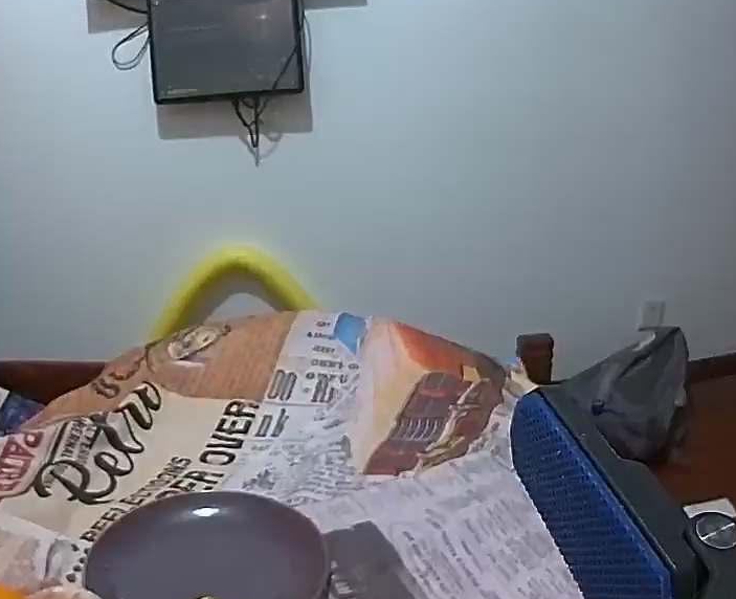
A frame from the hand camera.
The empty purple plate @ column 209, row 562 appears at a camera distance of 49.8 cm.
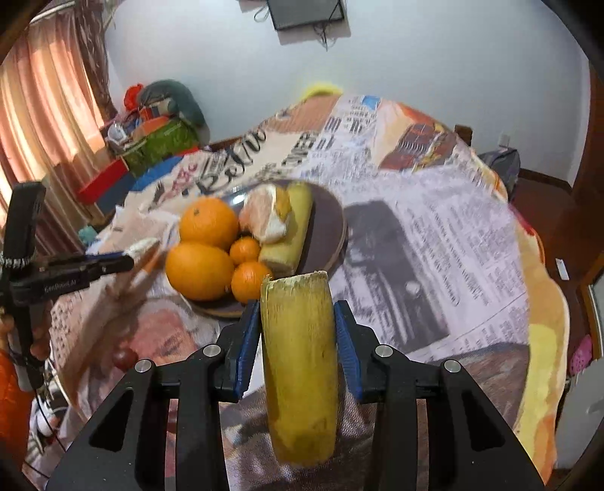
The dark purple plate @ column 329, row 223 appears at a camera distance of 23.1 cm.
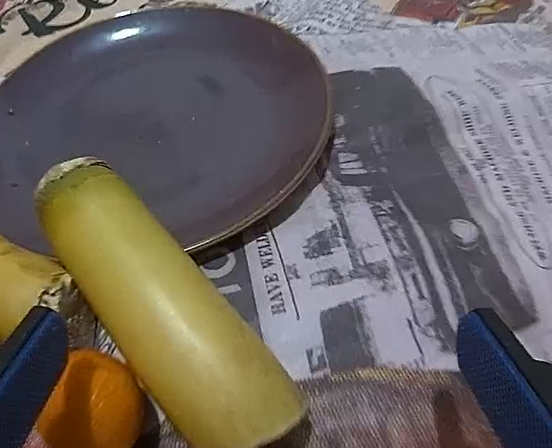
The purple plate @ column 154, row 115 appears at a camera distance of 23.9 cm.
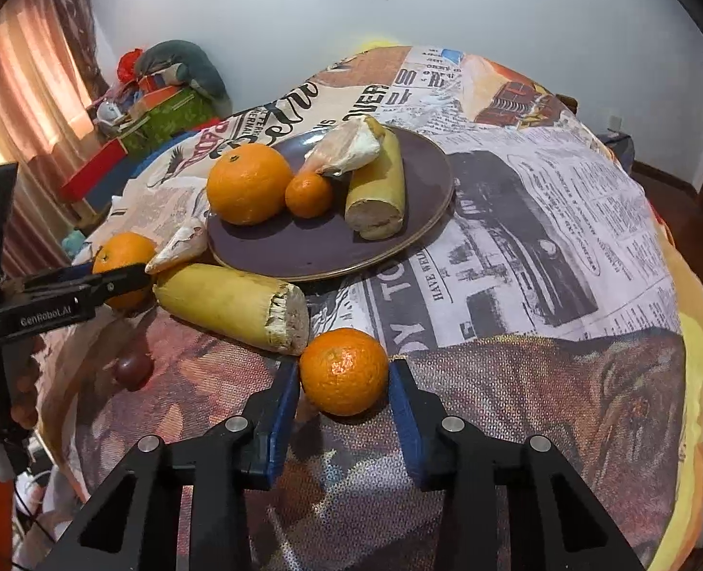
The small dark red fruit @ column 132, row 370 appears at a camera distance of 13.6 cm.
